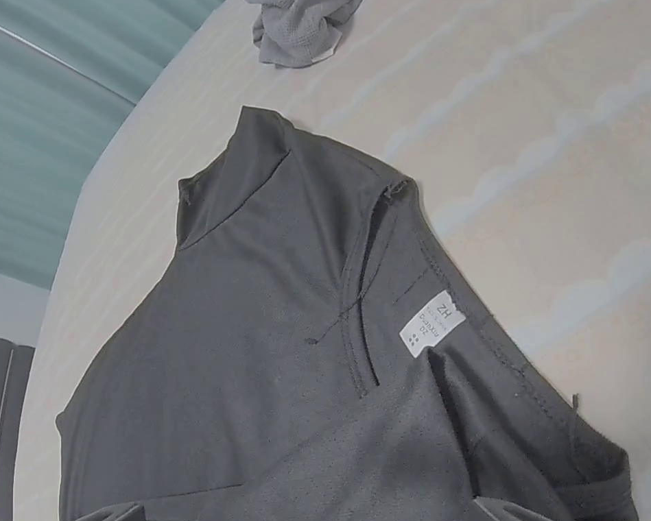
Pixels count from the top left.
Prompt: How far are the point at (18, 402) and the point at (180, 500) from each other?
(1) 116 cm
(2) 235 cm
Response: 2

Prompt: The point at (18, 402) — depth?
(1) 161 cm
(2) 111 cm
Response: 1

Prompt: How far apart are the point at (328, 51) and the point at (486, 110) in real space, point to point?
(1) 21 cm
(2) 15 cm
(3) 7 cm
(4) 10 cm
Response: 1

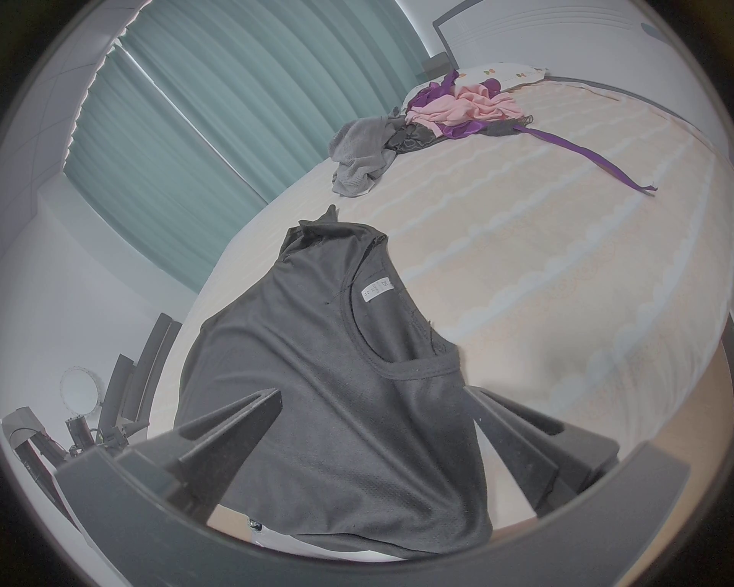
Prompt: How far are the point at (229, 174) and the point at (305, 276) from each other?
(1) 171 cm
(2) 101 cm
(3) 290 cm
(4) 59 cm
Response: 1

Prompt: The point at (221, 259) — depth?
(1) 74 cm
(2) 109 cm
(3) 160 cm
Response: 2

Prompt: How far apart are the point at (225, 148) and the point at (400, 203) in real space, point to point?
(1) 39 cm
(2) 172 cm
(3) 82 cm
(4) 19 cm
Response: 2

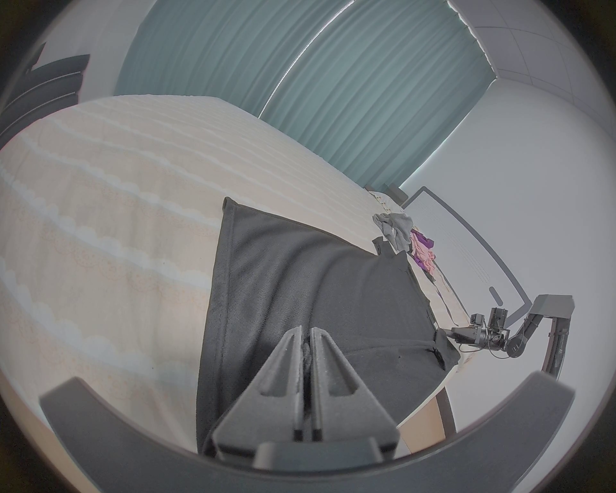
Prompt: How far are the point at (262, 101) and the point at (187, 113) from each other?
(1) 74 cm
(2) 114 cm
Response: 2

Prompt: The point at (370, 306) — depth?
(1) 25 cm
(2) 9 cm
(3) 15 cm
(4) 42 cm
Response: 1

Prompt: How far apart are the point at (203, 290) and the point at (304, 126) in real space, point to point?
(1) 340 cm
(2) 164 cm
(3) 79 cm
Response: 2

